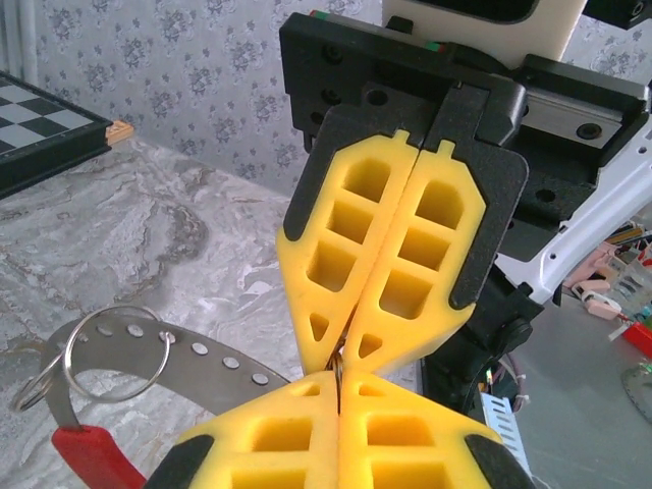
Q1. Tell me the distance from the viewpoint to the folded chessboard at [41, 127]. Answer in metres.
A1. 0.492

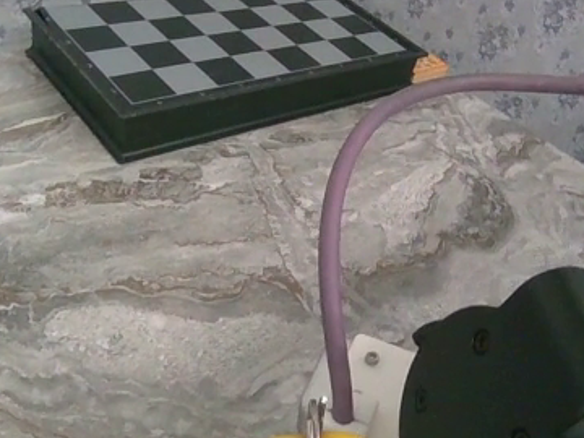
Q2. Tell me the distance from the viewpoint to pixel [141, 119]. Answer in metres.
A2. 0.489

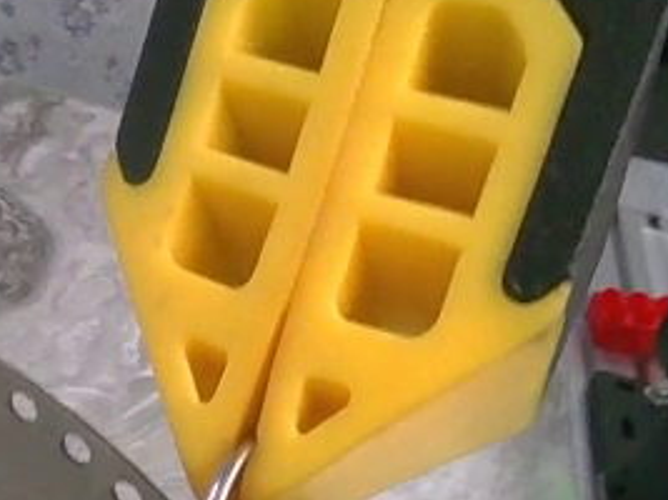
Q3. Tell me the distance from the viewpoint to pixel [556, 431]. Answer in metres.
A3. 0.521

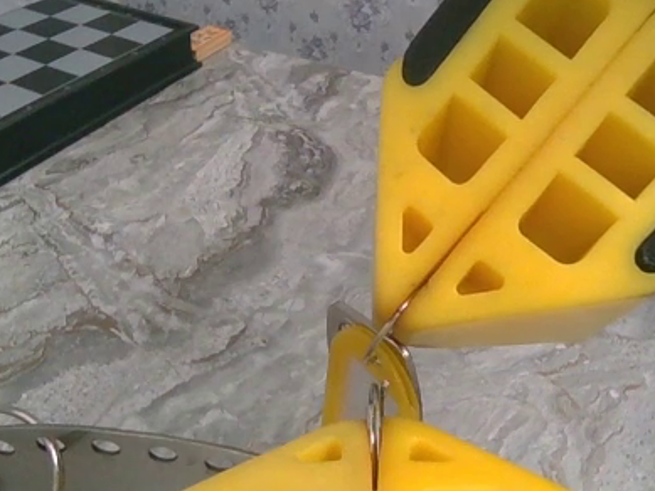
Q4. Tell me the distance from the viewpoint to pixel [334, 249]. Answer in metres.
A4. 0.462

